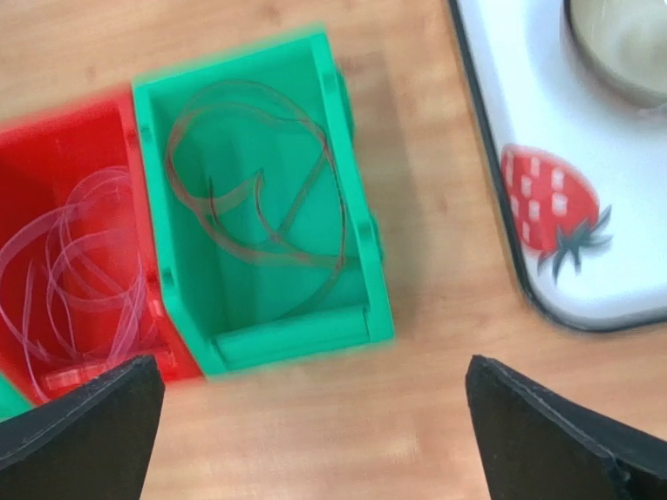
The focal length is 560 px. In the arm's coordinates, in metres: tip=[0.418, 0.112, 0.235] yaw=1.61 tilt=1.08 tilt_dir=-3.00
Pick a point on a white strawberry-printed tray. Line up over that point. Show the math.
White strawberry-printed tray: at (659, 232)
Where the gripper would land: (386, 396)
Gap right in the image ~ 0.169 m
Gap up in the image ~ 0.095 m
Image right, in the arm's axes = (cos(yaw), sin(yaw)) = (cos(1.61), sin(1.61)) = (-0.039, 0.999)
Image up, in the arm's axes = (-sin(yaw), cos(yaw)) = (-0.999, -0.039)
Move = gap right * image right + gap up * image up = 0.169 * (-0.039, 0.999) + 0.095 * (-0.999, -0.039) = (-0.101, 0.165) m
Goal = tip + move = (0.418, 0.112) + (-0.101, 0.165) = (0.317, 0.277) m
Distance to move = sqrt((-0.101)**2 + 0.165**2) = 0.193 m
Lined up before the move (within 0.02 m)? 0.193 >= 0.02, so no
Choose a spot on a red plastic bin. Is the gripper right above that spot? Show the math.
Red plastic bin: at (31, 158)
Where the gripper would land: (386, 396)
Gap right in the image ~ -0.230 m
Gap up in the image ~ 0.161 m
Image right, in the arm's axes = (cos(yaw), sin(yaw)) = (cos(1.61), sin(1.61)) = (-0.039, 0.999)
Image up, in the arm's axes = (-sin(yaw), cos(yaw)) = (-0.999, -0.039)
Move = gap right * image right + gap up * image up = -0.230 * (-0.039, 0.999) + 0.161 * (-0.999, -0.039) = (-0.152, -0.236) m
Goal = tip + move = (0.418, 0.112) + (-0.152, -0.236) = (0.266, -0.124) m
Distance to move = sqrt((-0.152)**2 + (-0.236)**2) = 0.281 m
Lined up (within 0.02 m)? 0.281 >= 0.02, so no
